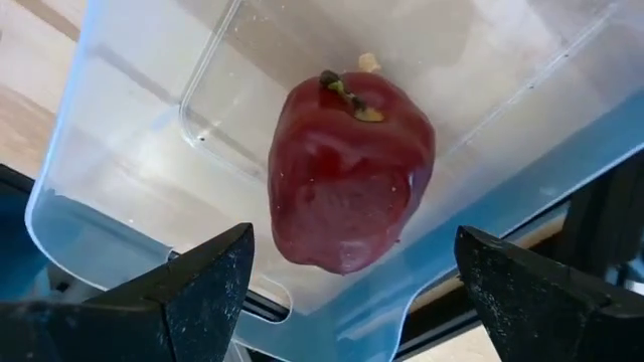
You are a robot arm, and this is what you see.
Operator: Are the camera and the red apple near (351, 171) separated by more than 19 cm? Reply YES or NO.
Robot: NO.
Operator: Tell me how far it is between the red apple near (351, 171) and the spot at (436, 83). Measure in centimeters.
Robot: Straight line: 7.4 cm.
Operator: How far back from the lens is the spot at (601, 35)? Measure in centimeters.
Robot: Approximately 13.0 cm.
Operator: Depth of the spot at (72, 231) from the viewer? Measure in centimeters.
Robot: Somewhere near 20.1 cm.
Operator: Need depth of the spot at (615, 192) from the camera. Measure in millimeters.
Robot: 122 mm, roughly.
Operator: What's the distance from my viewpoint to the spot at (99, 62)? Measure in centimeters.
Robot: About 15.3 cm from the camera.
